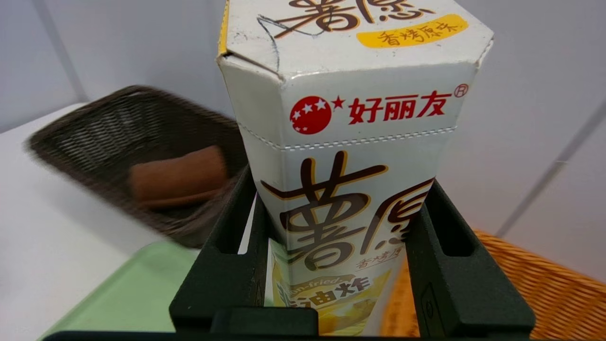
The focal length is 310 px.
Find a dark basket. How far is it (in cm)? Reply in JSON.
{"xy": [142, 126], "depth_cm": 53.8}
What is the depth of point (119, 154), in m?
0.514
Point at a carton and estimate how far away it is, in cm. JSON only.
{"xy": [350, 71], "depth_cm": 6.1}
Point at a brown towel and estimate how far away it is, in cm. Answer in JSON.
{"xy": [180, 181], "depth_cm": 40.7}
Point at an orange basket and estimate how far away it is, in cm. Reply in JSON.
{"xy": [565, 296], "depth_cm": 32.0}
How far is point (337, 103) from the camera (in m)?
0.066
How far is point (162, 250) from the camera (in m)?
0.403
